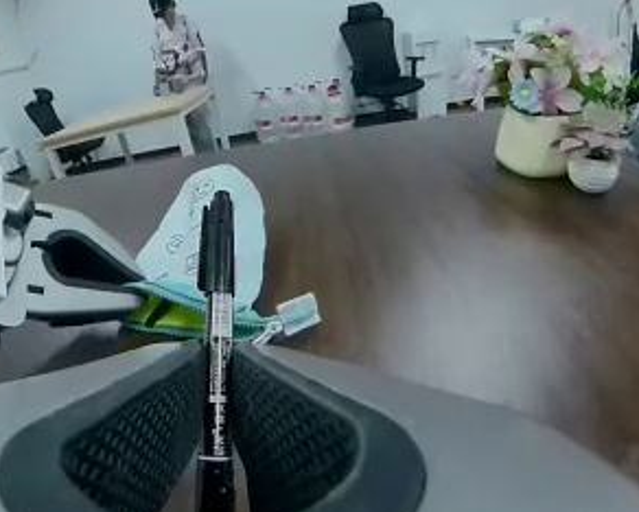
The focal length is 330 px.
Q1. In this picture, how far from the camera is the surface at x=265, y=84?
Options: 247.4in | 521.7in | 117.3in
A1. 117.3in

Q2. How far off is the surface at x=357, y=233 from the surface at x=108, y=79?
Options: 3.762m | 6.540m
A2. 3.762m

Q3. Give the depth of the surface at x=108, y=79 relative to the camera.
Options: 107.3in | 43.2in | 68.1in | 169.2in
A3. 107.3in

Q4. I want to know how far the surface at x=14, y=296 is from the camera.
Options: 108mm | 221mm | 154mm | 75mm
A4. 154mm

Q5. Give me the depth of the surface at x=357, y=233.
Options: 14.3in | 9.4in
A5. 14.3in

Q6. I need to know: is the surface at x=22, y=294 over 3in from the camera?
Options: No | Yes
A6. Yes

